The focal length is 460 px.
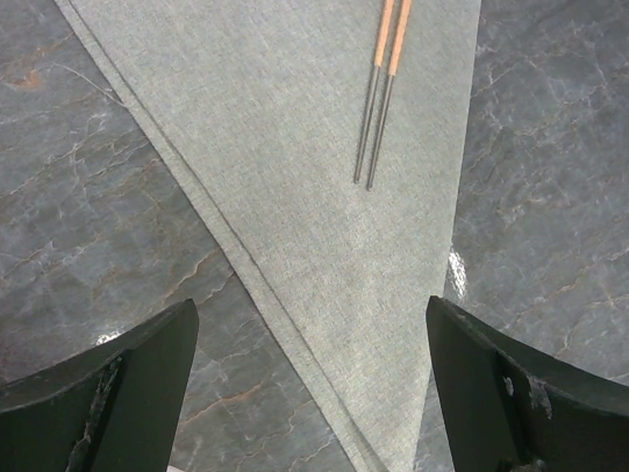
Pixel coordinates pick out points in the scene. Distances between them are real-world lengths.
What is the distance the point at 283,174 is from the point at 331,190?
4.1 cm

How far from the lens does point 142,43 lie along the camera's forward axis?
34.0cm

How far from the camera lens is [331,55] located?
1.254ft

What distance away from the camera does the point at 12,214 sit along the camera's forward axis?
302 mm

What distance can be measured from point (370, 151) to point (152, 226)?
18.2cm

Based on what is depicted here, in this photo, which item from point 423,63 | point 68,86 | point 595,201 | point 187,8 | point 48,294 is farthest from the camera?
point 595,201

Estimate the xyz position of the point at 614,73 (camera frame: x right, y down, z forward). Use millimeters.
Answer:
(311, -168, 474)

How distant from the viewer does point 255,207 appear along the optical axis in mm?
346

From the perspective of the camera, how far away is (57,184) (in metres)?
0.312

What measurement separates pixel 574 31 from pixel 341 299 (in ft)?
1.217

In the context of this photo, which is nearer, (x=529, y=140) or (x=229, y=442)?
(x=229, y=442)

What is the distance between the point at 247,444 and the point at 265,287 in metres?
0.114

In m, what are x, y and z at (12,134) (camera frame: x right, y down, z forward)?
(-0.205, -0.069, 0.309)

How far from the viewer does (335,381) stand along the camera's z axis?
1.127 feet

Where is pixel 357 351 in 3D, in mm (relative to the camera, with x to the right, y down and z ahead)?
(33, 90, 352)

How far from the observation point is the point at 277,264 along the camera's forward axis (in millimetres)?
344

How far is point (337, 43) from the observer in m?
0.386

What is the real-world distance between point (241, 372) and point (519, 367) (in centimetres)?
26.9

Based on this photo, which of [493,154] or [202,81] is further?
[493,154]

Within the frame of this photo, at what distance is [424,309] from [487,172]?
0.463 ft

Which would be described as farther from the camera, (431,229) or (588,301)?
(588,301)

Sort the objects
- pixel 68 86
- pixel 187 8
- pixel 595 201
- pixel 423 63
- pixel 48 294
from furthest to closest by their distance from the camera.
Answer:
1. pixel 595 201
2. pixel 423 63
3. pixel 187 8
4. pixel 68 86
5. pixel 48 294

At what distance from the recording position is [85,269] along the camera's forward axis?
30.9cm
